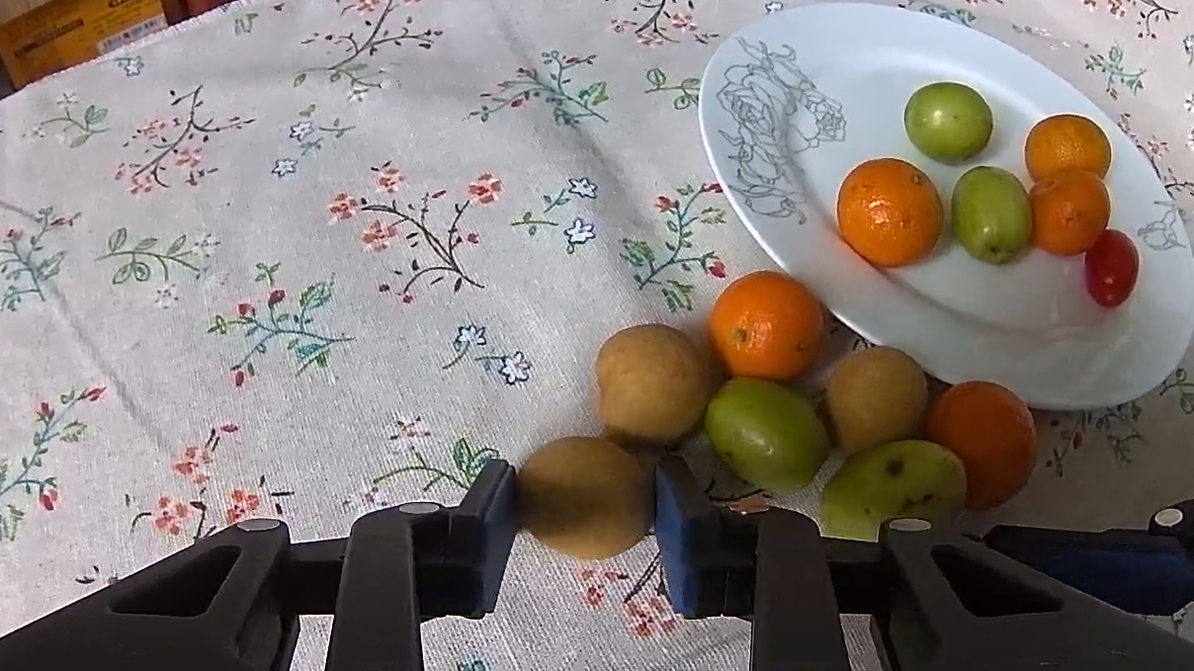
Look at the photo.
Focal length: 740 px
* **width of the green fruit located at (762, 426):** 3.0 cm
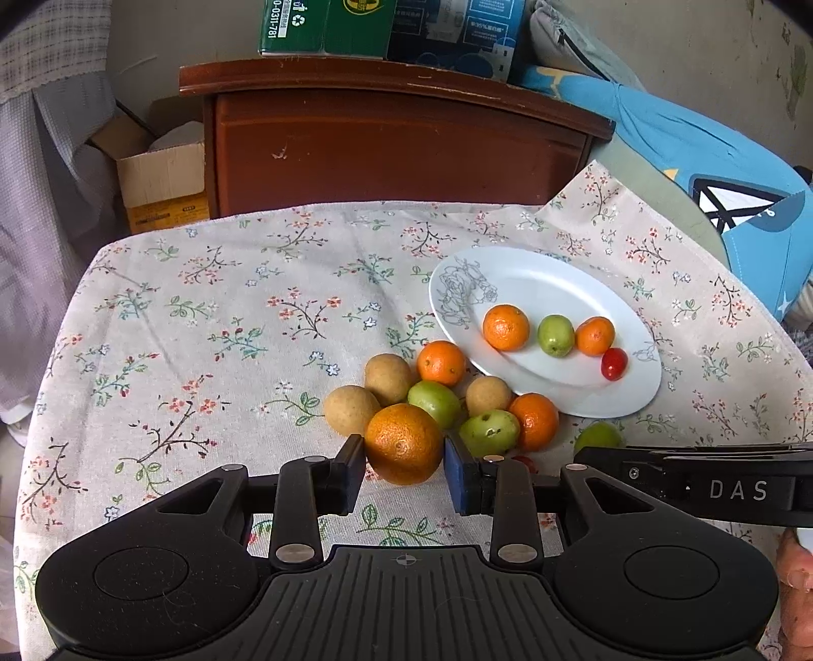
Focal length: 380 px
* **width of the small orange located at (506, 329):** 3.3 cm
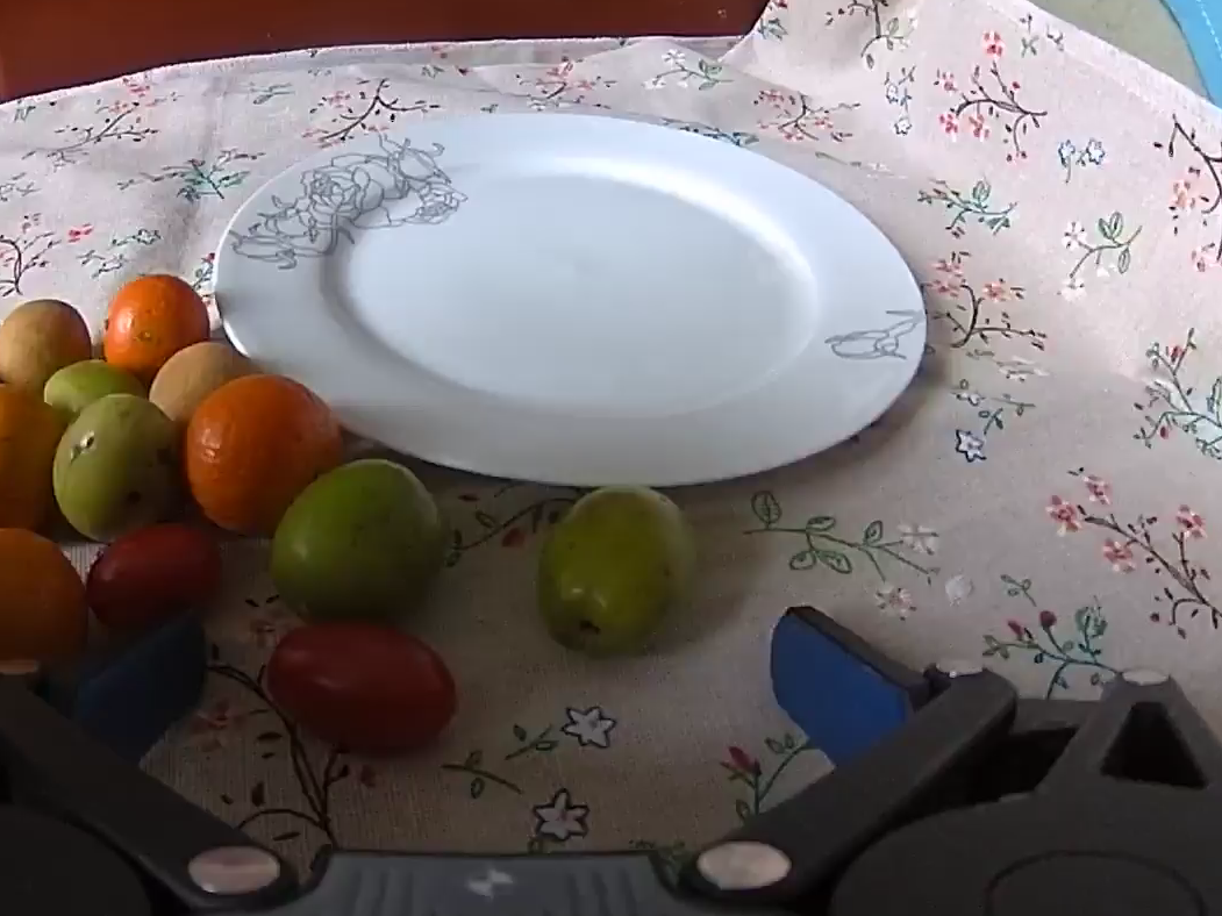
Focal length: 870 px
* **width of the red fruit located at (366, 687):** 3.0 cm
